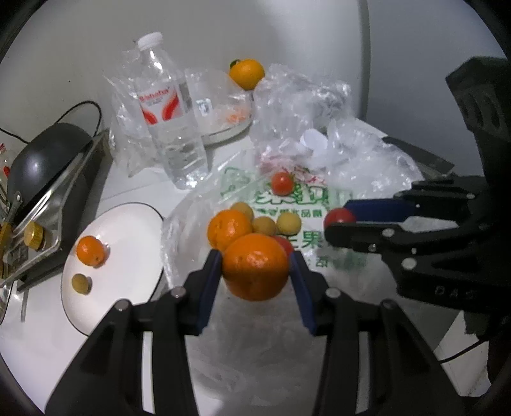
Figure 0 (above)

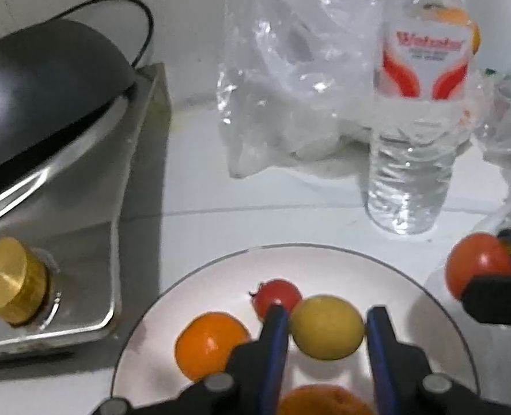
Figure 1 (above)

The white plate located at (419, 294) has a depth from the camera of 169 mm.
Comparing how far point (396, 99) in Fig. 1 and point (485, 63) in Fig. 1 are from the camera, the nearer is point (396, 99) in Fig. 1.
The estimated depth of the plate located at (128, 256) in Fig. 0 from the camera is 195 mm.
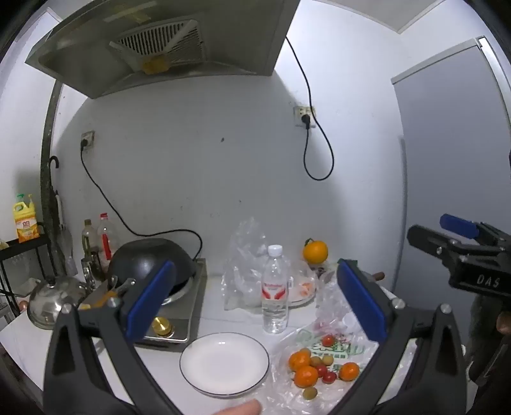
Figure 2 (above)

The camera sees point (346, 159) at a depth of 759 mm.
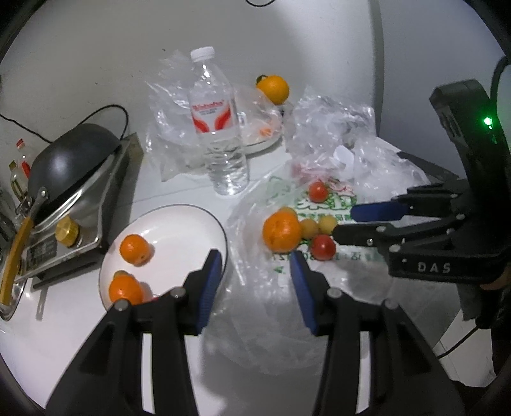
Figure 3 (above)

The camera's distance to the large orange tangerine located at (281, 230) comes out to 200 mm.
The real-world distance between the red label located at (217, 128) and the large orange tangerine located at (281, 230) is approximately 154 mm.
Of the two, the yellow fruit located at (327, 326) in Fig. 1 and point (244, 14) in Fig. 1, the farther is point (244, 14) in Fig. 1.
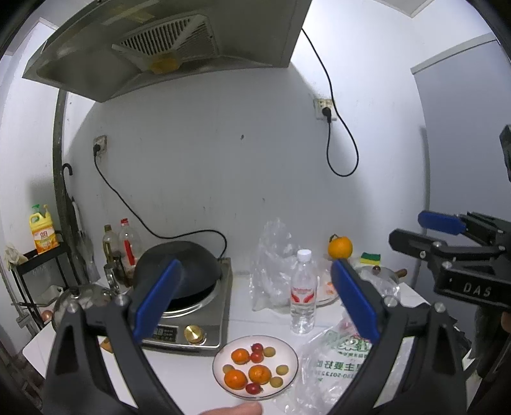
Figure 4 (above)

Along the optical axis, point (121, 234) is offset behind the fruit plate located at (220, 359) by 283 mm.
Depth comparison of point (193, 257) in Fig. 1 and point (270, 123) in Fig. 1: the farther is point (270, 123) in Fig. 1.
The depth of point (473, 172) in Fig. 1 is 309 mm.
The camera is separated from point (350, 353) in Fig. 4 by 316 mm.
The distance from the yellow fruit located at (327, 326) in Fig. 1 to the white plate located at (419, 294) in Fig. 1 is 86 mm.
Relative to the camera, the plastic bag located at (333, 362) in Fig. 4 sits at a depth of 306 mm.
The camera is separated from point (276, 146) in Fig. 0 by 231 mm.
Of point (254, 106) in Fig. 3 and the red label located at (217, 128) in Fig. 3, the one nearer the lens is the red label located at (217, 128) in Fig. 3.
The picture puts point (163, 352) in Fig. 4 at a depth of 352 mm.
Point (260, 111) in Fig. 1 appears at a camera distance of 306 mm.
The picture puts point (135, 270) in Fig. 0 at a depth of 181 mm.
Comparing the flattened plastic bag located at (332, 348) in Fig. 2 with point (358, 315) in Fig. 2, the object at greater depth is the flattened plastic bag located at (332, 348) in Fig. 2.
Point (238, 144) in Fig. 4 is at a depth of 694 mm.
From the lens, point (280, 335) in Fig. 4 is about 424 mm away.
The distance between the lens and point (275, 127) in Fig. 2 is 721 mm.
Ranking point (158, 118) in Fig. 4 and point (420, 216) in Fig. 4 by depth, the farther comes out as point (158, 118) in Fig. 4.
